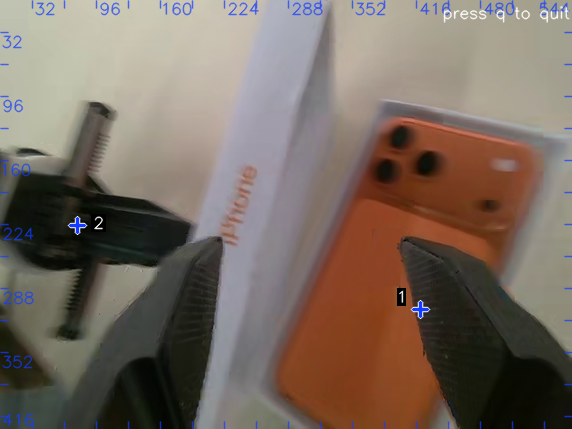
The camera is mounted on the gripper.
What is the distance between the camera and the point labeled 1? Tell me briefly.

Along the camera's viewing axis, the point labeled 1 is 9.2 cm out.

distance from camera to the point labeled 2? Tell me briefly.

The point labeled 2 lies at roughly 16.6 cm from the camera.

